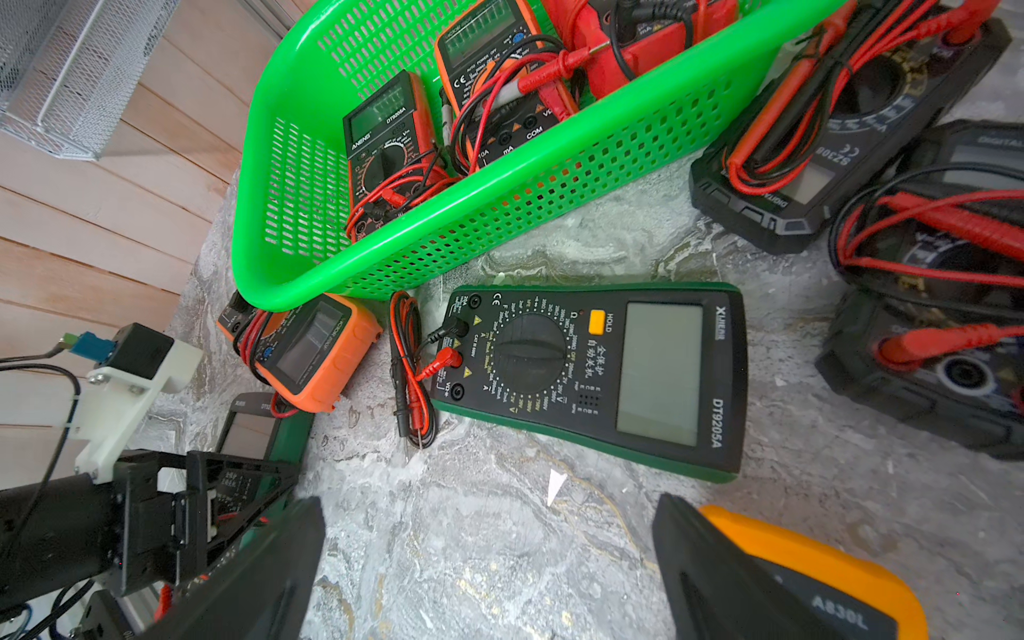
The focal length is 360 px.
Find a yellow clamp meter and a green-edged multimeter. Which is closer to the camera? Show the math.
Yellow clamp meter: pixel (804, 570), depth ≈ 13.2 cm
Green-edged multimeter: pixel (588, 377), depth ≈ 19.1 cm
Comparison: 13.2 < 19.1
Closer: yellow clamp meter
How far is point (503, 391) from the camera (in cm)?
21.1
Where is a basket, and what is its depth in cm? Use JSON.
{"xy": [499, 183], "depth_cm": 16.6}
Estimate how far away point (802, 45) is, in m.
0.18
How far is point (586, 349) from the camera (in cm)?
19.6
